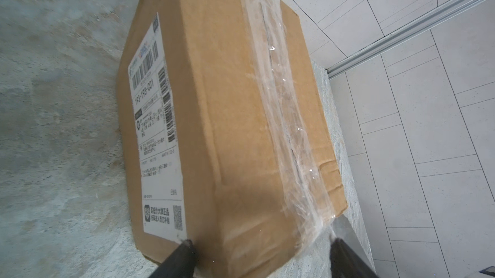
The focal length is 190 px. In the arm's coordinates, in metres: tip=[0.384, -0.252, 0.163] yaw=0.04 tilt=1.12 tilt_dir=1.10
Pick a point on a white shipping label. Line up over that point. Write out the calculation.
White shipping label: at (162, 199)
Where the gripper would land: (260, 250)
Error right in the picture ≈ -0.032 m
Error up in the picture ≈ 0.026 m
Picture right, in the arm's axes = (cos(yaw), sin(yaw)) = (cos(0.04), sin(0.04)) = (0.999, 0.040)
Picture up, in the arm's axes = (-sin(yaw), cos(yaw)) = (-0.040, 0.999)
Move = error right × picture right + error up × picture up = -0.032 × (0.999, 0.040) + 0.026 × (-0.040, 0.999) = (-0.033, 0.025) m
Target = tip + move = (0.384, -0.252) + (-0.033, 0.025) = (0.351, -0.227) m
Length of the move = √((-0.033)² + 0.025²) = 0.041 m
Already lined up (within 0.02 m)? 0.041 ≥ 0.02, so no
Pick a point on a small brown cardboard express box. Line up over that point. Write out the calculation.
Small brown cardboard express box: at (208, 187)
Where the gripper would land: (260, 250)
Error right in the picture ≈ -0.034 m
Error up in the picture ≈ 0.023 m
Picture right, in the arm's axes = (cos(yaw), sin(yaw)) = (cos(0.04), sin(0.04)) = (0.999, 0.040)
Picture up, in the arm's axes = (-sin(yaw), cos(yaw)) = (-0.040, 0.999)
Move = error right × picture right + error up × picture up = -0.034 × (0.999, 0.040) + 0.023 × (-0.040, 0.999) = (-0.035, 0.022) m
Target = tip + move = (0.384, -0.252) + (-0.035, 0.022) = (0.349, -0.230) m
Length of the move = √((-0.035)² + 0.022²) = 0.041 m
Already lined up (within 0.02 m)? 0.041 ≥ 0.02, so no
